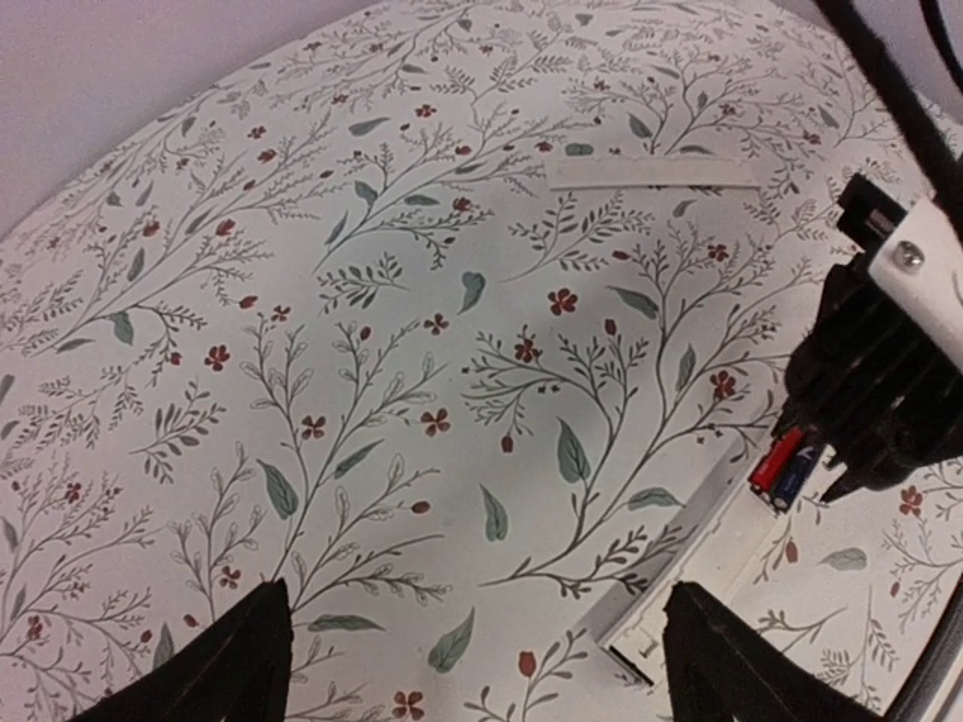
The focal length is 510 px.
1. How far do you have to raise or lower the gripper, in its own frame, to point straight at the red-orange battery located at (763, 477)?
4.6 cm down
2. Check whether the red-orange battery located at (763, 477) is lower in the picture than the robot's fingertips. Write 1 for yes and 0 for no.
0
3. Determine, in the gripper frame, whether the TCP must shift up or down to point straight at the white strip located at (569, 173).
up
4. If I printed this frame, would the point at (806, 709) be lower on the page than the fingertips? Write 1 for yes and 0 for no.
1
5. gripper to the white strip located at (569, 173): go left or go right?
right
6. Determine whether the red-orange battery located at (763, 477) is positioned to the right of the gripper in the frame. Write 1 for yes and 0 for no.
1
